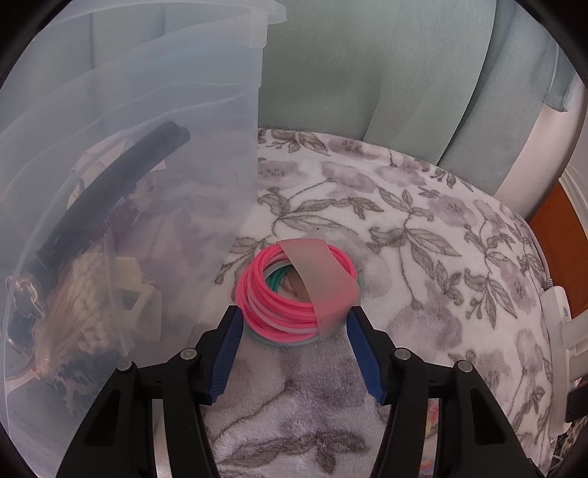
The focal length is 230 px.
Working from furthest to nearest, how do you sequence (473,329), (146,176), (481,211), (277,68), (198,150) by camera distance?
(481,211) → (277,68) → (473,329) → (198,150) → (146,176)

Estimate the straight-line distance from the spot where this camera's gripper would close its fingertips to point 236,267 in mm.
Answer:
54

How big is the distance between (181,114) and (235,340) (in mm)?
97

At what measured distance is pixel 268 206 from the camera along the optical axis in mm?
197

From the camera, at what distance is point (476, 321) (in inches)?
5.16

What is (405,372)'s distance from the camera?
65mm

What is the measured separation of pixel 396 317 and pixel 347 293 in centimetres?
5.0

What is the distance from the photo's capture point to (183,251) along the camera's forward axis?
0.336 ft

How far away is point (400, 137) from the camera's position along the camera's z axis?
9.08 inches

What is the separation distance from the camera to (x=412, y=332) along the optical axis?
0.426 ft

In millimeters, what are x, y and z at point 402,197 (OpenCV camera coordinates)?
(117, -59, 215)

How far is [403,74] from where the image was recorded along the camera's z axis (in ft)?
0.521

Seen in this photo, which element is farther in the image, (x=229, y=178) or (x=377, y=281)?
(x=377, y=281)

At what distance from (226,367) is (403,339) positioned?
11.0cm

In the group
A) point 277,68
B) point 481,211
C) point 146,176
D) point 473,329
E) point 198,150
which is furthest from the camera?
point 481,211

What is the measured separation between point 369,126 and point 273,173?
133 mm

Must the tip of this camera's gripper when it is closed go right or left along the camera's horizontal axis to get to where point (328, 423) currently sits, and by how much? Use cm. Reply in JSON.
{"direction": "right", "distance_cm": 2.0}

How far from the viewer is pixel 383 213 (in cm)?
19.8

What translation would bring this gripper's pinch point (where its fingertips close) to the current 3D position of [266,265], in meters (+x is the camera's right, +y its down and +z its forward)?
(-0.015, -0.028, 0.001)

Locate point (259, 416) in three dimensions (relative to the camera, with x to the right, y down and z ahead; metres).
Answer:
(-0.018, 0.089, 0.099)

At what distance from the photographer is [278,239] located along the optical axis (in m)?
0.174

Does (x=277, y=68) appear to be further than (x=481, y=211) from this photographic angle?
No

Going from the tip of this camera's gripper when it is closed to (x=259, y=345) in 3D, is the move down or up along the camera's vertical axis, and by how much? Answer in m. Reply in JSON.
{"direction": "down", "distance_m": 0.020}

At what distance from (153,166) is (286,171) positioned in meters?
0.184

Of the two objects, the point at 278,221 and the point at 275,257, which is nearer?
the point at 275,257

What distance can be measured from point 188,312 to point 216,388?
0.067 m

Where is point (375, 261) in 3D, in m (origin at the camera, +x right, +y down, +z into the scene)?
(0.063, 0.006, 0.164)
